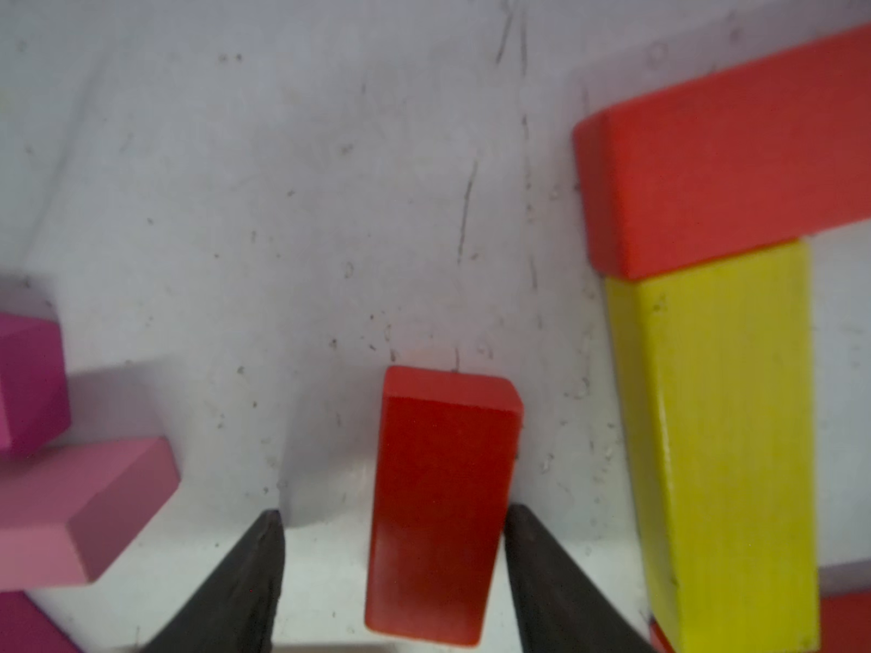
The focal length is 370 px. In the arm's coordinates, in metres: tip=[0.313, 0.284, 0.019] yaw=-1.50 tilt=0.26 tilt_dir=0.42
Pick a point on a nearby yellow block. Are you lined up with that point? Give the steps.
Nearby yellow block: pixel (723, 442)
Going straight down, the gripper lands at: (393, 528)
Offset right in the picture ≈ 0.066 m
Offset up in the picture ≈ 0.032 m
Picture right, in the arm's axes = (cos(yaw), sin(yaw)) = (cos(-1.50), sin(-1.50)) = (0.071, -0.997)
Picture up, in the arm's axes = (-sin(yaw), cos(yaw)) = (0.997, 0.071)
Move = offset right × picture right + offset up × picture up = 0.066 × (0.071, -0.997) + 0.032 × (0.997, 0.071) = (0.037, -0.064) m
Target = tip + move = (0.313, 0.284) + (0.037, -0.064) = (0.350, 0.220) m
Distance to move = √(0.037² + (-0.064)²) = 0.074 m
Lined up (within 0.02 m)? 0.074 ≥ 0.02, so no
